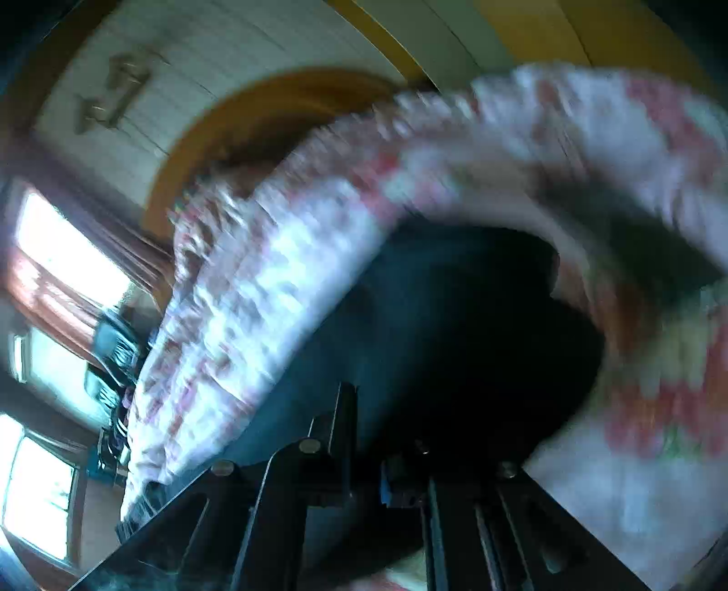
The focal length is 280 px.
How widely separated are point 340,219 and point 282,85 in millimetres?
1658

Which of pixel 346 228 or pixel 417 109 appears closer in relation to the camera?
pixel 346 228

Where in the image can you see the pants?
(455, 328)

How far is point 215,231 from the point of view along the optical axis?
45.41 inches

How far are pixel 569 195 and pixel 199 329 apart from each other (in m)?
0.78

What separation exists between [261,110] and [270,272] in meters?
1.53

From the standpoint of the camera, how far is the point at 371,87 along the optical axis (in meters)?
1.35

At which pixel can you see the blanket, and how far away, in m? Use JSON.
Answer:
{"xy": [272, 282], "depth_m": 0.386}

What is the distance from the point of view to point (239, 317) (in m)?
0.41

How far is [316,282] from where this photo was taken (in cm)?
28.2

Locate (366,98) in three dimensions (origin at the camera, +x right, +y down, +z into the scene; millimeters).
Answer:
(31, -1403, 1385)

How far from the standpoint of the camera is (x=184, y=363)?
607mm

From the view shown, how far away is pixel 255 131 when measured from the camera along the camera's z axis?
1316 mm

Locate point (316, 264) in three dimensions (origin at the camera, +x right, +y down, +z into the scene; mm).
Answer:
(-49, -58, 297)

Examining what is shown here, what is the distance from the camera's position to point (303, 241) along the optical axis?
1.144 ft

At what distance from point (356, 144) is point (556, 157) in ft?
1.66

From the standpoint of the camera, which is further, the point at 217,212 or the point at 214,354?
the point at 217,212

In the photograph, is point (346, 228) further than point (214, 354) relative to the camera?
No

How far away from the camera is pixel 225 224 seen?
3.751ft
